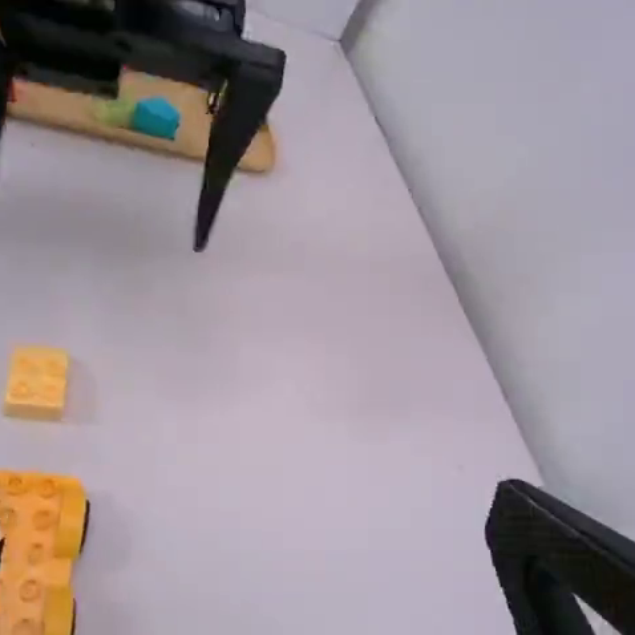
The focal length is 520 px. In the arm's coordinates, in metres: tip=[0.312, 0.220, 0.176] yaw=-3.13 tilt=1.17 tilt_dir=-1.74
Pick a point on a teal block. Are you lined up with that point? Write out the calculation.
Teal block: at (156, 120)
Going straight down, the gripper lands: below the image
Gap right in the image ≈ -0.013 m
Gap up in the image ≈ 0.408 m
Image right, in the arm's axes = (cos(yaw), sin(yaw)) = (cos(-3.13), sin(-3.13)) = (-1.000, -0.012)
Image up, in the arm's axes = (-sin(yaw), cos(yaw)) = (0.012, -1.000)
Move = gap right × image right + gap up × image up = -0.013 × (-1.000, -0.012) + 0.408 × (0.012, -1.000) = (0.018, -0.408) m
Goal = tip + move = (0.312, 0.220) + (0.018, -0.408) = (0.330, -0.188) m
Length of the move = √(0.018² + (-0.408)²) = 0.408 m
Lined up (within 0.02 m)? 0.408 ≥ 0.02, so no
